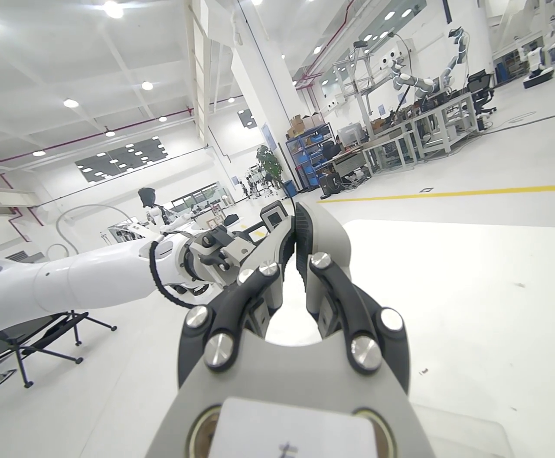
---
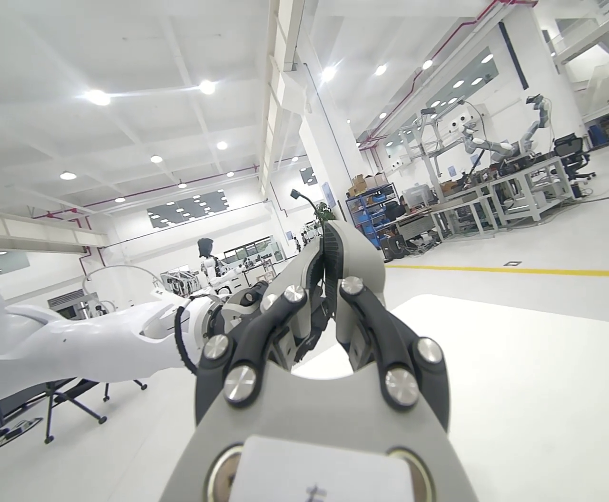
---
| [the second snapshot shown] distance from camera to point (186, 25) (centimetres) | 331 |
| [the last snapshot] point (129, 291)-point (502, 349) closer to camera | point (502, 349) |
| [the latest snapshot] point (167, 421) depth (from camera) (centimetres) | 177 |
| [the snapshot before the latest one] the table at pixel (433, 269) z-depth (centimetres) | 39 |
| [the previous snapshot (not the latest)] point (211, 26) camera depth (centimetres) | 345 |
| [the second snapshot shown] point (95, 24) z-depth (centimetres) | 291 |
